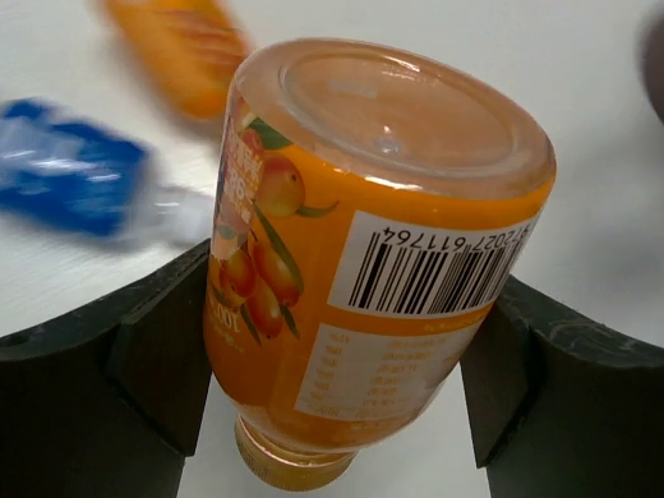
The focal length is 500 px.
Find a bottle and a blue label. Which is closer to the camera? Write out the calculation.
Bottle: at (384, 181), depth: about 7.1 cm
Blue label: at (44, 166), depth: about 24.1 cm
Compare the depths: 7.1 < 24.1
Closer to the camera: bottle
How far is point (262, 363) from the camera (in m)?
0.091
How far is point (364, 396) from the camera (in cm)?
9.1
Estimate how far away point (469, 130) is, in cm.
9.6
